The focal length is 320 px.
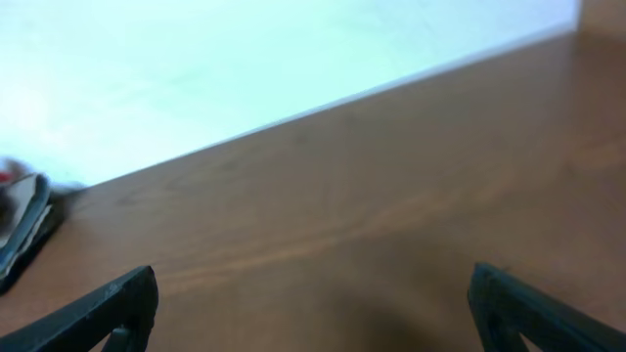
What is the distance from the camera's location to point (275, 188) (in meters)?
0.448

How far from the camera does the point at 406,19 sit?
1.727 ft

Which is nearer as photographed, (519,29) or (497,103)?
(497,103)

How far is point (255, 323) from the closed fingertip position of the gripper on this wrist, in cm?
22.3

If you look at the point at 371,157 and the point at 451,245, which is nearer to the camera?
the point at 451,245

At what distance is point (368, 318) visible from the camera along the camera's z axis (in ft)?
0.852

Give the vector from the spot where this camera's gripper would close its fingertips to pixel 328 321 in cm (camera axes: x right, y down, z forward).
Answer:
(1.5, 9.0, 17.4)

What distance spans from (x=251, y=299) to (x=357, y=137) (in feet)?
0.934

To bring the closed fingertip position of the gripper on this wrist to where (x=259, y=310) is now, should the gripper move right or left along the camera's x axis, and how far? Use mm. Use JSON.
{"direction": "left", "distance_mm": 47}

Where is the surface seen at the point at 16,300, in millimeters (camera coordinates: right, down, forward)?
(-390, 167, 418)

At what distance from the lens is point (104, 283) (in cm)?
39.3

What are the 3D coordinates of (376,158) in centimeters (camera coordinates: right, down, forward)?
(8.9, -2.1, 43.1)

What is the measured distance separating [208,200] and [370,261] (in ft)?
0.886

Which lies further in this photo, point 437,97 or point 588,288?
point 437,97

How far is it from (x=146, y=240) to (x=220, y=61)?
0.305 m

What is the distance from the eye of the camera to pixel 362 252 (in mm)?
315

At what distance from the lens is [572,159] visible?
1.075 feet

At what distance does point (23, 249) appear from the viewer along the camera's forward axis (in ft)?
1.575

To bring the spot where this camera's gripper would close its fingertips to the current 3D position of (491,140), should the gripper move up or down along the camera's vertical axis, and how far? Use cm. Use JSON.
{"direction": "up", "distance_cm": 7.7}

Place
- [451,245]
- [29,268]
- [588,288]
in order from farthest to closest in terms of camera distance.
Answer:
[29,268], [451,245], [588,288]

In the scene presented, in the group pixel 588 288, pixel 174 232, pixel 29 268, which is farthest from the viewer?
pixel 29 268

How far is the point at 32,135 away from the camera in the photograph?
567 millimetres

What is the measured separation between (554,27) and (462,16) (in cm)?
18.1

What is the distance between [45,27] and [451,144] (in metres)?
0.616

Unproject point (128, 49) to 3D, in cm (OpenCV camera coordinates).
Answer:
(-29.1, -20.1, 50.4)

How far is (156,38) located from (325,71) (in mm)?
278

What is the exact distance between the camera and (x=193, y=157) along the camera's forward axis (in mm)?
606
